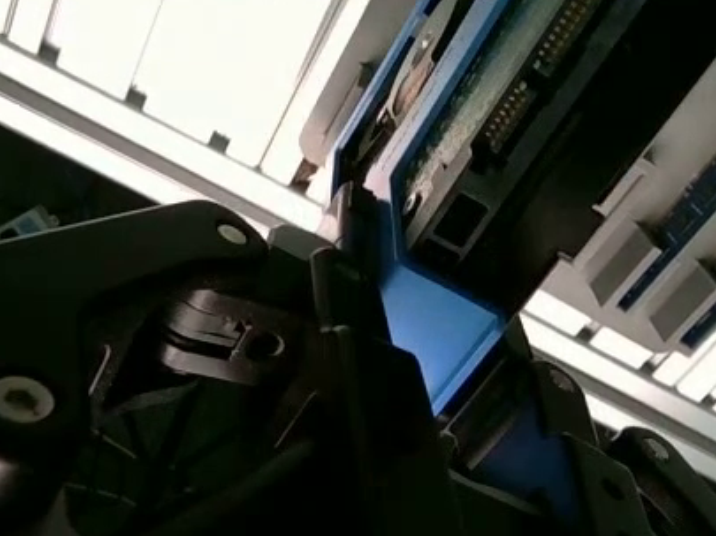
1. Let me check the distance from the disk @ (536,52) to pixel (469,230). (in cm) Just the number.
3.1
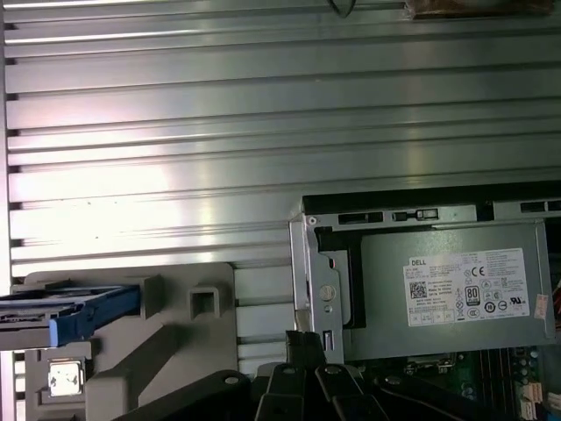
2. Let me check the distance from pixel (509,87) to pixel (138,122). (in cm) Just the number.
41.6
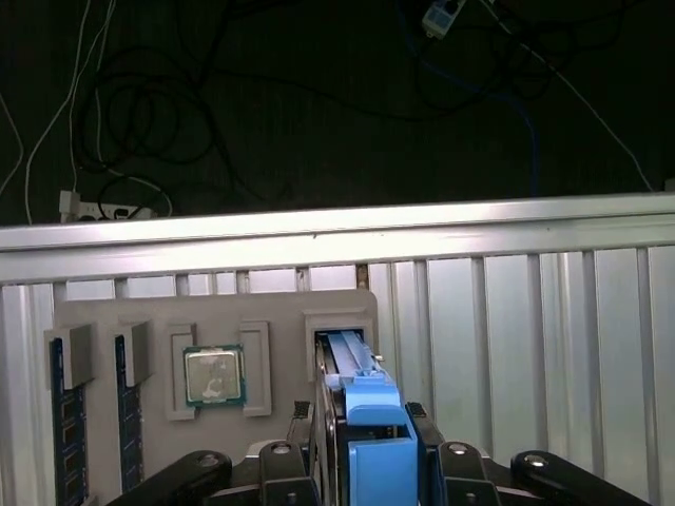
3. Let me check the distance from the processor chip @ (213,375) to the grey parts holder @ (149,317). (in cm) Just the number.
5.6
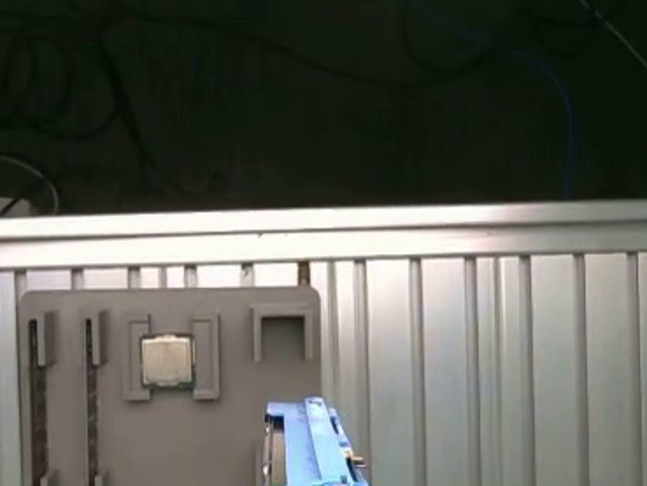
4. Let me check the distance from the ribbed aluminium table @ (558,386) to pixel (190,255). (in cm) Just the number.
27.9
